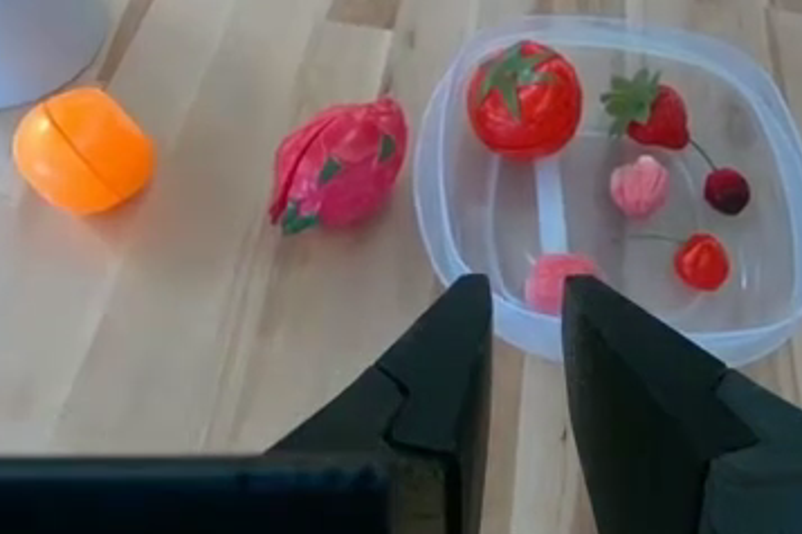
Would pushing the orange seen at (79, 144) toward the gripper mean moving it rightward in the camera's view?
yes
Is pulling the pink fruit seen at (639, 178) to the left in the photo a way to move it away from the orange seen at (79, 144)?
no
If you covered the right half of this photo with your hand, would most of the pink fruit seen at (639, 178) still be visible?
no
